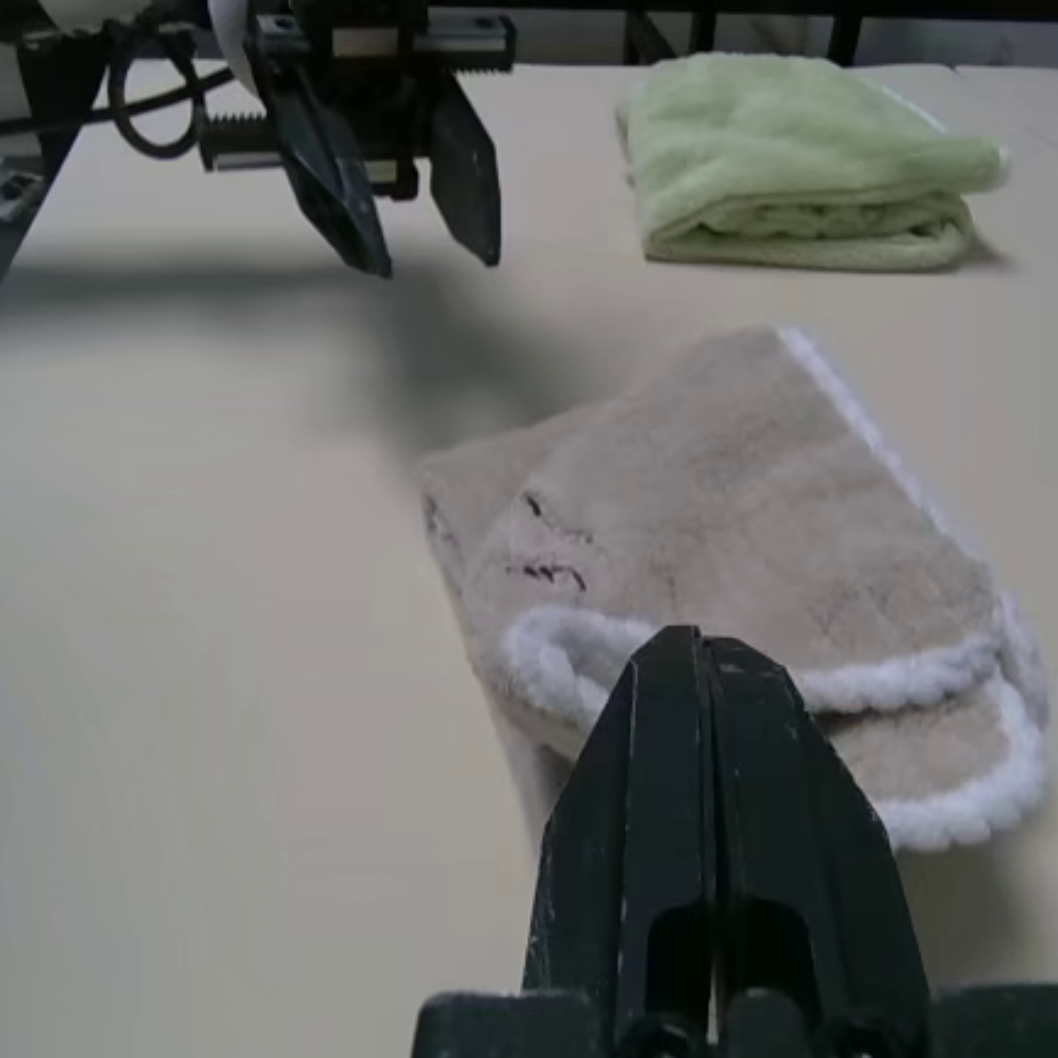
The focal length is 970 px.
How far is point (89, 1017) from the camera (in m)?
0.179
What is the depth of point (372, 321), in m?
0.363
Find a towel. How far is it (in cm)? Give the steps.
Position in the image: (768, 160)
Endpoints: (626, 153), (1002, 174)
Size in pixels = sqrt((1002 - 626)^2 + (174 - 153)^2) = 377 px
Physical size: about 17.9 cm
Distance from the camera = focal length * physical size / size in pixels = 970 * 17.9 / 377 = 46.1 cm
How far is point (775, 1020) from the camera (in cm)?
6.3
